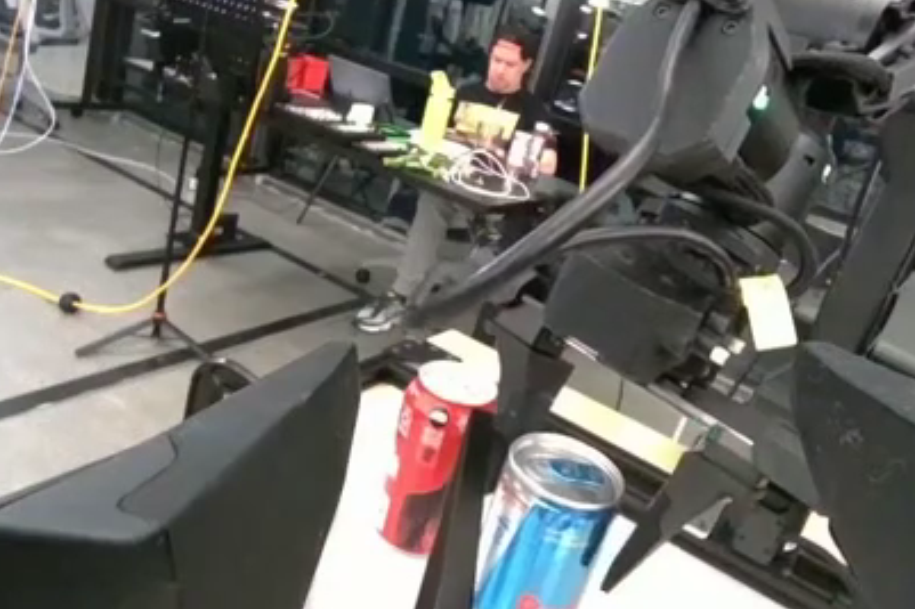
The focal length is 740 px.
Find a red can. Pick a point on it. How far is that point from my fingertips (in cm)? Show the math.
Where the fingertips would meet: at (572, 370), depth ≈ 11.0 cm
Red can: at (455, 391), depth ≈ 48.2 cm
Forward = object depth - fingertip depth = 48.2 - 11.0 = 37.2 cm
Right of the fingertips ≈ -4.2 cm
Down from the fingertips ≈ 7.8 cm
Straight-line distance = √(forward² + right² + down²) = √(37.2² + (-4.2)² + 7.8²) = 38.2 cm
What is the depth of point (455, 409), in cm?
47.0
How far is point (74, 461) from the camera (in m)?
1.78
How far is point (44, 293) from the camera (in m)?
2.49
